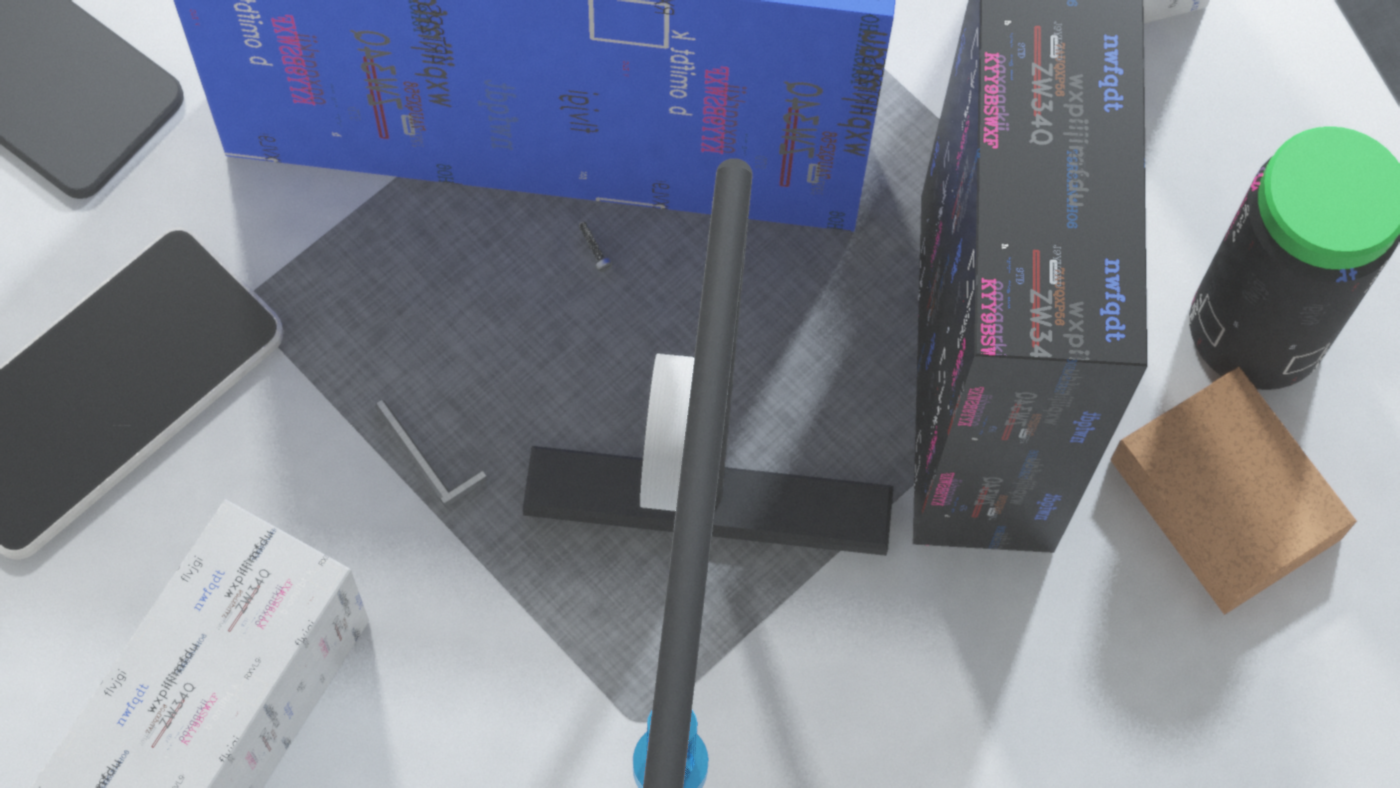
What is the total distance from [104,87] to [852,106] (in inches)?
14.26

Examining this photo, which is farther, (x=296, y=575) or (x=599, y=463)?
(x=599, y=463)

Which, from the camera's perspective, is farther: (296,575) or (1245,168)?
(1245,168)

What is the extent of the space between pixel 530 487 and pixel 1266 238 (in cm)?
33.0

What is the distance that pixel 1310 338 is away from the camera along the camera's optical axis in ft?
3.489

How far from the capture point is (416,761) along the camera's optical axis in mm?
1053

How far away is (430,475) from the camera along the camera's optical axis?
3.590ft

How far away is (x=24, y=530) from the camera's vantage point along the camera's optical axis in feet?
3.533

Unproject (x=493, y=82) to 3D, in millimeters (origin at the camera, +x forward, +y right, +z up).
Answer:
(1056, -88, 132)

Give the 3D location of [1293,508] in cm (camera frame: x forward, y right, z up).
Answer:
(107.5, 25.6, -4.9)

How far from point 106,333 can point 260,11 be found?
0.586 ft

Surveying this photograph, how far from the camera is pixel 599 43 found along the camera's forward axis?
1014 millimetres

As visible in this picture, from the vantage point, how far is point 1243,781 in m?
1.058

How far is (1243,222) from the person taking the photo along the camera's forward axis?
102.7cm

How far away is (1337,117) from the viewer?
46.31 inches

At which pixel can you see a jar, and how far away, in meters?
(1298, 256), 1.002 meters

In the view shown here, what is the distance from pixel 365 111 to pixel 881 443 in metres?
0.271

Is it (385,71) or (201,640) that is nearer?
(201,640)
